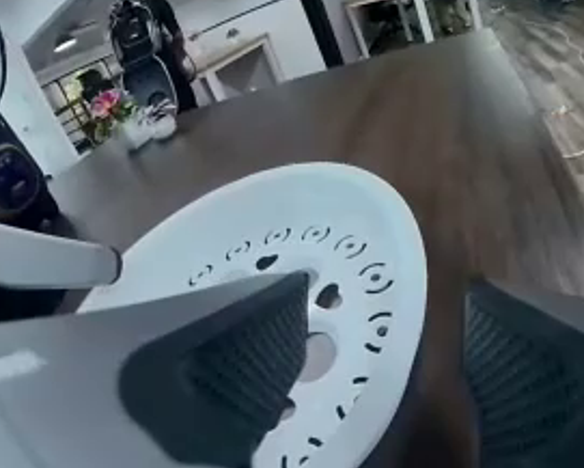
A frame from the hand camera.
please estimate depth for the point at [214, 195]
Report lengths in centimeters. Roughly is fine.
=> It's 21cm away.
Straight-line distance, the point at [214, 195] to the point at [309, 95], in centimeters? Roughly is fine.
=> It's about 37cm.
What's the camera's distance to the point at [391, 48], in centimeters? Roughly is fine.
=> Roughly 311cm from the viewpoint.
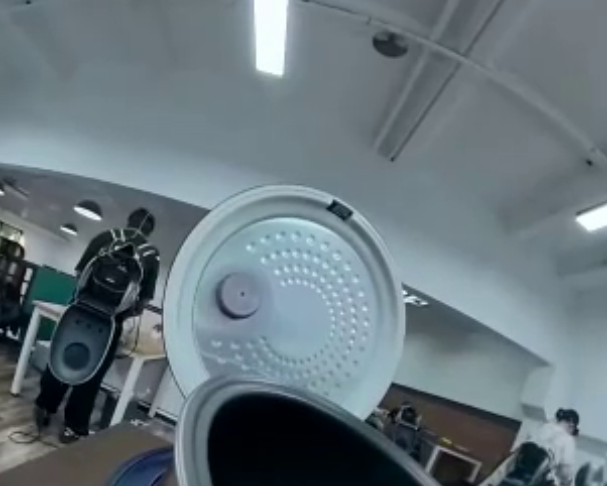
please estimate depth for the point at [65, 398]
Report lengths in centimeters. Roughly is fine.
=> It's 129cm away.
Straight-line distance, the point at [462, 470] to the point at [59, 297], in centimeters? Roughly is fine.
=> It's about 534cm.
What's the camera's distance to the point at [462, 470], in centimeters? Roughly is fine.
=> Roughly 319cm from the viewpoint.
